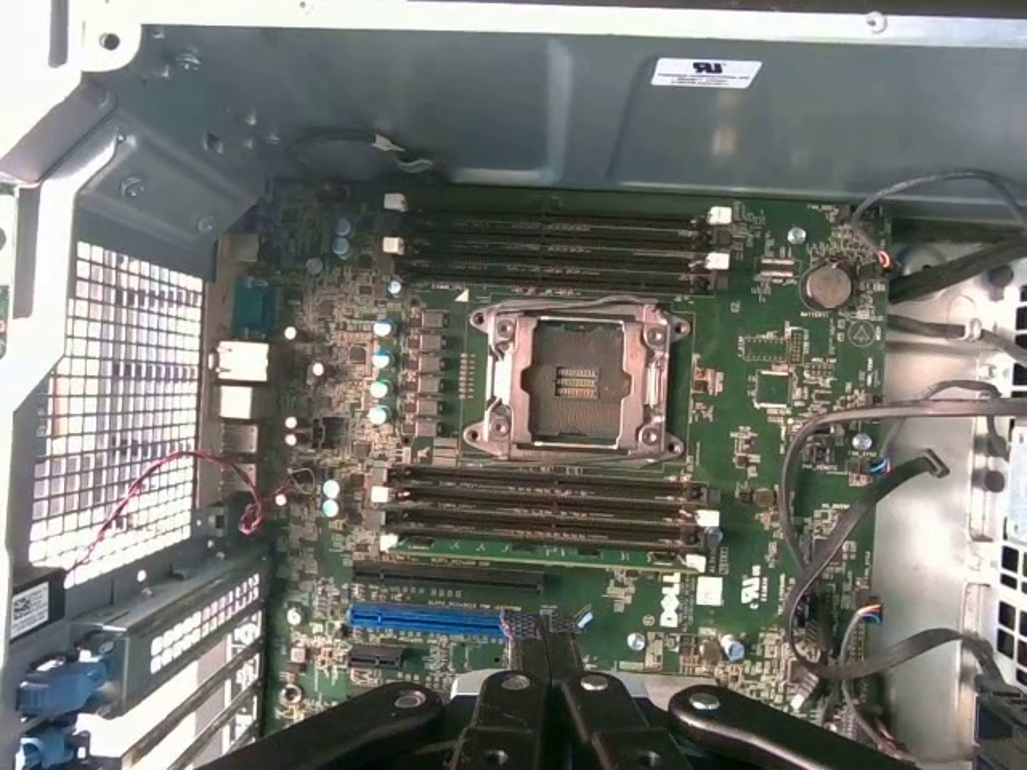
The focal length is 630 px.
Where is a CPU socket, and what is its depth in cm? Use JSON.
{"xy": [580, 369], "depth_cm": 29.9}
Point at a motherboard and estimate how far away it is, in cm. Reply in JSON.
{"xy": [543, 392], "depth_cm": 30.0}
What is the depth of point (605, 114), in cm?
22.3
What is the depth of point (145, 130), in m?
0.186
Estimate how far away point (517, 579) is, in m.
0.297
